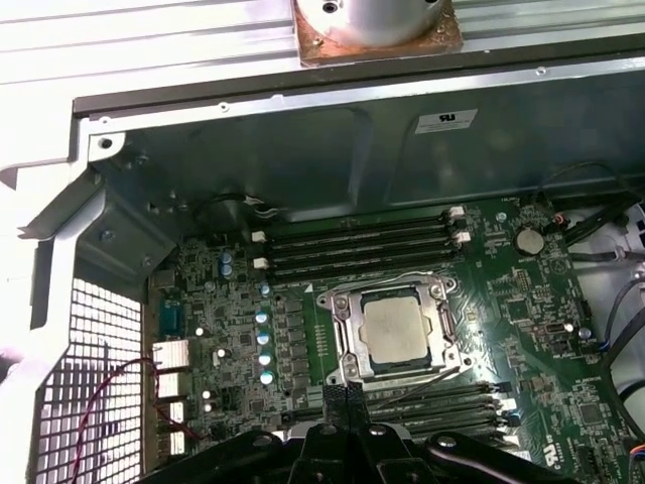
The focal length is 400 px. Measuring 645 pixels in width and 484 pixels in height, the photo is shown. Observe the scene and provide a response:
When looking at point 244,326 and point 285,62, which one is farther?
point 285,62

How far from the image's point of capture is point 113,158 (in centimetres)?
17.7

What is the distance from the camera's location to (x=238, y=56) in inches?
14.46

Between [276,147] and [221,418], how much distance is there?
0.181m

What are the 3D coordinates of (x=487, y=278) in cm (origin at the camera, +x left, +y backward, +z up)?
(-12.4, -29.5, -2.4)

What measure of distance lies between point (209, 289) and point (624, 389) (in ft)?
0.998

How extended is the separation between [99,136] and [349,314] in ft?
0.619

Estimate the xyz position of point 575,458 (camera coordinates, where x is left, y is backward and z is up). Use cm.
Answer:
(-16.6, -25.7, -13.8)

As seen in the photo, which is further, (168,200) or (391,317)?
(391,317)

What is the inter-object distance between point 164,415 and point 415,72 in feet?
0.801

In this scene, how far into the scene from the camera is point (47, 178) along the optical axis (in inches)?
6.29

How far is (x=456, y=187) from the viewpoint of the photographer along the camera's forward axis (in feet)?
0.954

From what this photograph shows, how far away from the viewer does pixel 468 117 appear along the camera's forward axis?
0.683 ft

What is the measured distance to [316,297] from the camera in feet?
0.954

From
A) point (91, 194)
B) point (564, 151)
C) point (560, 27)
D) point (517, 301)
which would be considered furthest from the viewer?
point (560, 27)

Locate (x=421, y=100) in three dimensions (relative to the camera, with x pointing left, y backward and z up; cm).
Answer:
(-4.4, -17.4, 6.4)

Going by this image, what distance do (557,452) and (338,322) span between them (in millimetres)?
166

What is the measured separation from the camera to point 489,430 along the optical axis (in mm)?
260

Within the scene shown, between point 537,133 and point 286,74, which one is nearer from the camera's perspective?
point 286,74

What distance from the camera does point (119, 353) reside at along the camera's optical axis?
0.721 feet

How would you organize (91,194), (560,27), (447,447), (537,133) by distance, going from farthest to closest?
(560,27) → (537,133) → (91,194) → (447,447)

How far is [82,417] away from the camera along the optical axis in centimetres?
17.7

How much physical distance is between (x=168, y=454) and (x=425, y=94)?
9.91 inches
